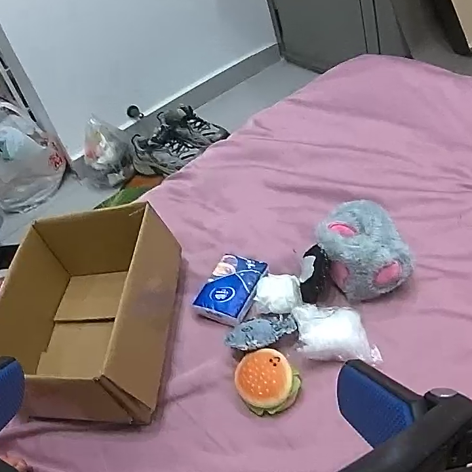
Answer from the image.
**Question:** If the blue tissue pack at (229, 286) were picked up and set down at the grey furry plush at (365, 259), which way would it have moved across the image: left or right?
(1) right
(2) left
**Answer:** 1

**Question:** To get the grey furry plush at (365, 259) over to the burger plush at (266, 381), would it have to go right or left in the image?
(1) right
(2) left
**Answer:** 2

**Question:** Is the width of the blue tissue pack at (229, 286) shorter than 10 cm?
(1) No
(2) Yes
**Answer:** 2

**Question:** Against the grey furry plush at (365, 259), is the burger plush at (266, 381) down or up in the picture?
(1) down
(2) up
**Answer:** 1

**Question:** The blue tissue pack at (229, 286) remains still. In the picture, must the burger plush at (266, 381) travel down or up to get to it?
(1) down
(2) up
**Answer:** 2

**Question:** With fingers that open to 9.7 cm, is the burger plush at (266, 381) narrow enough for the gripper to close around it?
(1) No
(2) Yes
**Answer:** 2

